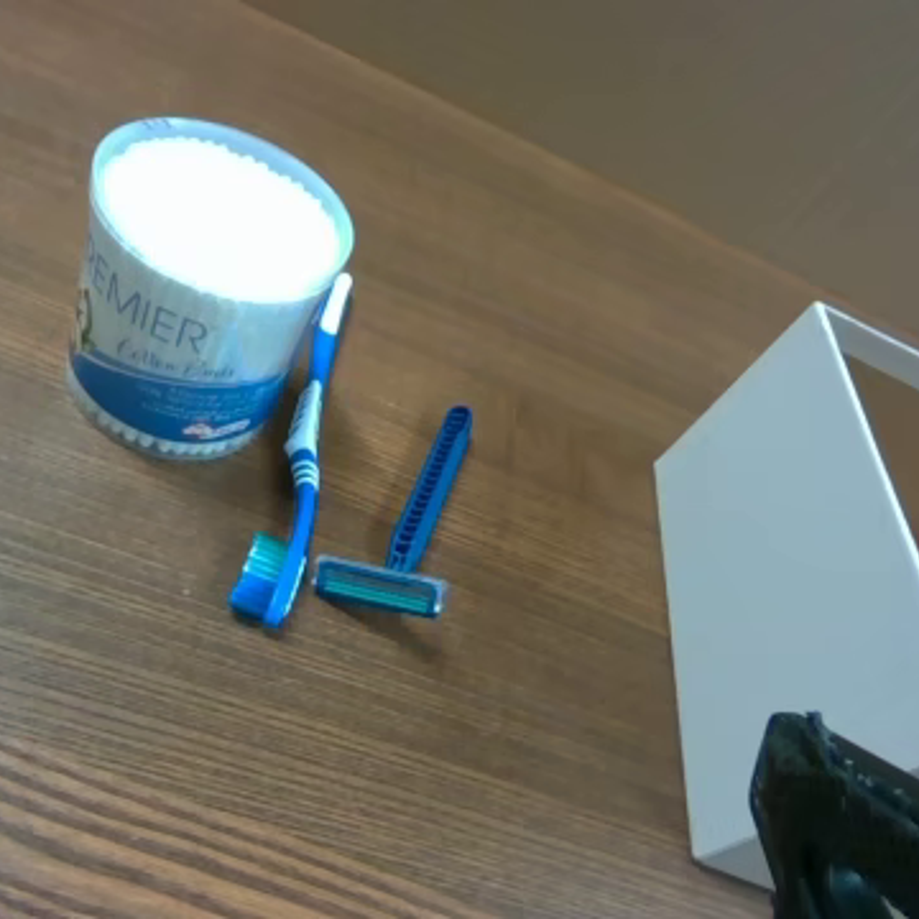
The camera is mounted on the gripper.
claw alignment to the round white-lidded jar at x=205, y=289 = left by 4.4 centimeters and up by 1.3 centimeters
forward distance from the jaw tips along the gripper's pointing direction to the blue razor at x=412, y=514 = 19.2 centimeters
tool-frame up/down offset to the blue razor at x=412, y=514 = down by 7.8 centimeters
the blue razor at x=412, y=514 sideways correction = right by 1.8 centimeters
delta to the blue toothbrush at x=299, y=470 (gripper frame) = left by 2.2 centimeters, down by 5.7 centimeters and forward by 18.5 centimeters
